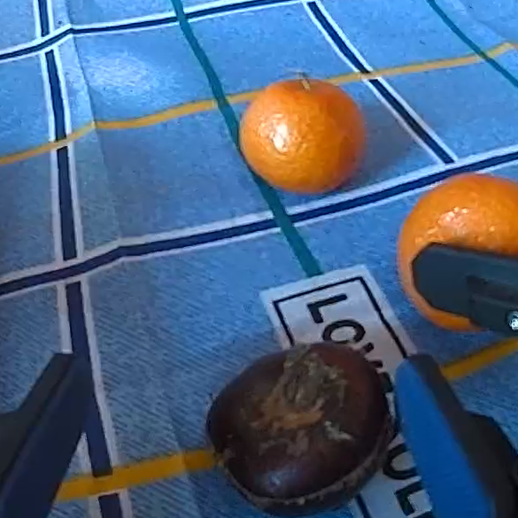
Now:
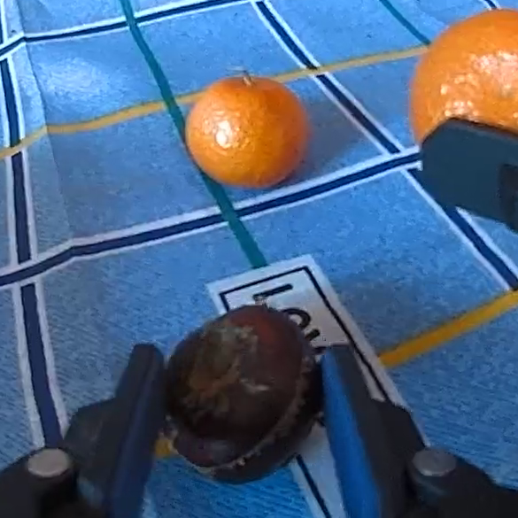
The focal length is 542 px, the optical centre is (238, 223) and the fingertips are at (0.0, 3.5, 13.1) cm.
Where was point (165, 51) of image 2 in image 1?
[216, 49]
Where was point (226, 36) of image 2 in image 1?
[278, 36]
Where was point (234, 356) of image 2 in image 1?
[320, 395]
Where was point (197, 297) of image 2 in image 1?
[250, 304]
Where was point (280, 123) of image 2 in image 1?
[339, 129]
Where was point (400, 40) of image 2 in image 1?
[453, 48]
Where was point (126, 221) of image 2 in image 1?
[176, 223]
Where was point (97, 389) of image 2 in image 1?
[147, 396]
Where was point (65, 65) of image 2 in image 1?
[114, 58]
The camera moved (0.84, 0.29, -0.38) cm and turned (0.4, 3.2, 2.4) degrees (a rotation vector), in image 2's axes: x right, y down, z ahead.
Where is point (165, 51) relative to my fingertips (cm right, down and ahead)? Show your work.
Match in image 1: (216, 49)
Lens distortion: too large to triangulate
Depth ≈ 27.7 cm
Right of the camera ≈ -3.9 cm
Down from the camera ≈ -9.2 cm
From the fingertips = (right, down, depth) − fingertips = (-3.9, -9.2, 27.7) − (0.0, 3.5, 13.1) = (-3.9, -12.7, 14.6) cm
Between the fingers? no
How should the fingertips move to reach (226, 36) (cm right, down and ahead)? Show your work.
Match in image 1: (278, 36)
Lens distortion: too large to triangulate
Depth ≈ 28.9 cm
Right of the camera ≈ -0.7 cm
Down from the camera ≈ -10.4 cm
From the fingertips = (right, down, depth) − fingertips = (-0.7, -10.4, 28.9) − (0.0, 3.5, 13.1) = (-0.7, -13.9, 15.8) cm
Between the fingers? no
